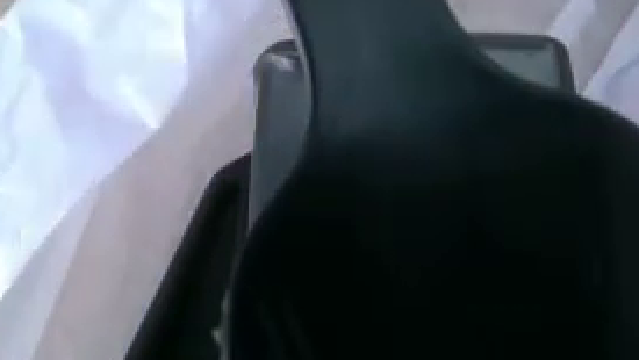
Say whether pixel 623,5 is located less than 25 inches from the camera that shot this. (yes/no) Yes
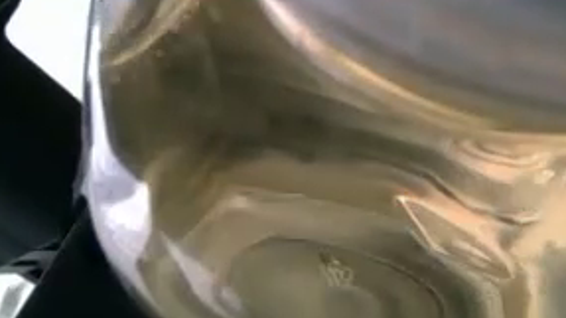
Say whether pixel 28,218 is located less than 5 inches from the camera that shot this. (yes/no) No
